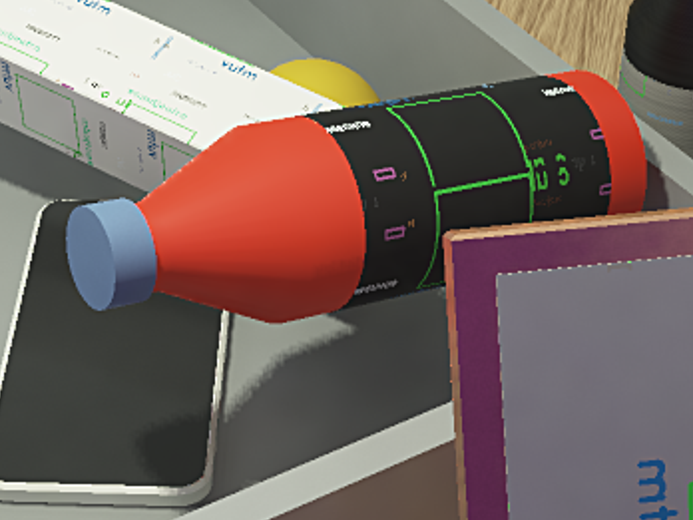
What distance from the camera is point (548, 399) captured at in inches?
16.41

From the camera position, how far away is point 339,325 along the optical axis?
2.271 feet

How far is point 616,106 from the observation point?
632 millimetres

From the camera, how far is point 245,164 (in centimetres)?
56.8

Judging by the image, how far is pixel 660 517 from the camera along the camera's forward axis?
0.425m

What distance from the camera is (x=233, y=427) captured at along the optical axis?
650 mm

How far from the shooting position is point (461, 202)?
1.944 feet

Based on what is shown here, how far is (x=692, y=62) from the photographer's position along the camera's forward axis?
26.37 inches

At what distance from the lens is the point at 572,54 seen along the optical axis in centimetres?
84.2
